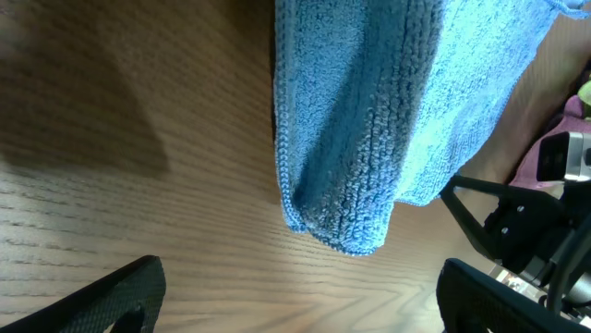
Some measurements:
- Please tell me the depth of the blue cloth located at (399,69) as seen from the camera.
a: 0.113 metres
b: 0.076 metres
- a
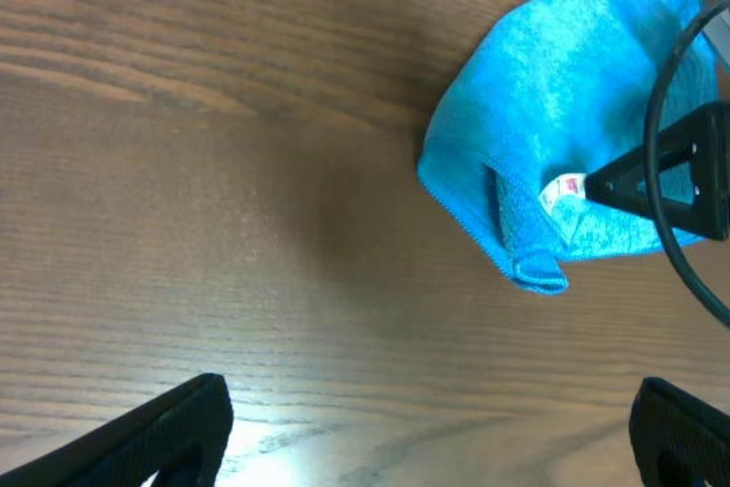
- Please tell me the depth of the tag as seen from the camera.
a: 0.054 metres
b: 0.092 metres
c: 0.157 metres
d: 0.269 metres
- d
